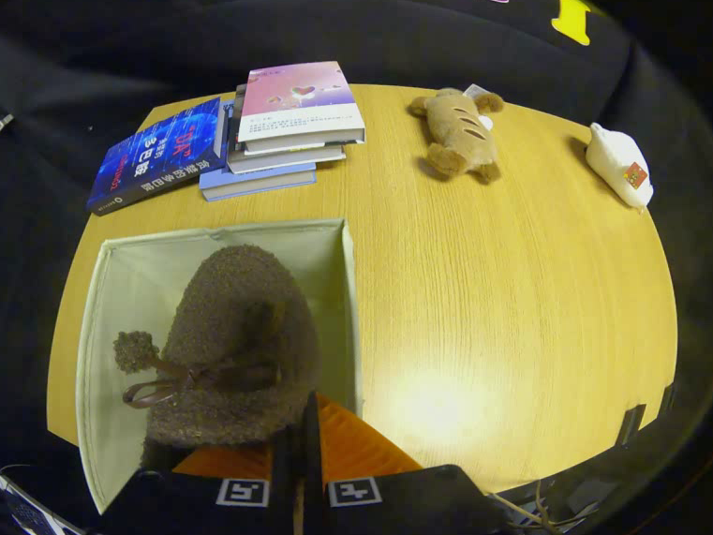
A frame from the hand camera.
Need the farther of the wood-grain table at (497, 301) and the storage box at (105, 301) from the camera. Looks like the wood-grain table.
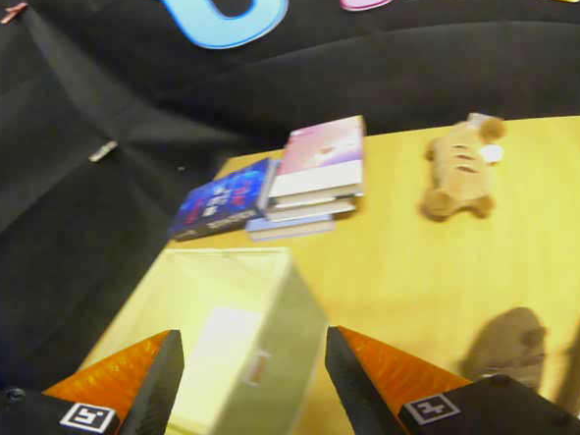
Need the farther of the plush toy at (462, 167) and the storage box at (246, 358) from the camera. Looks like the plush toy.
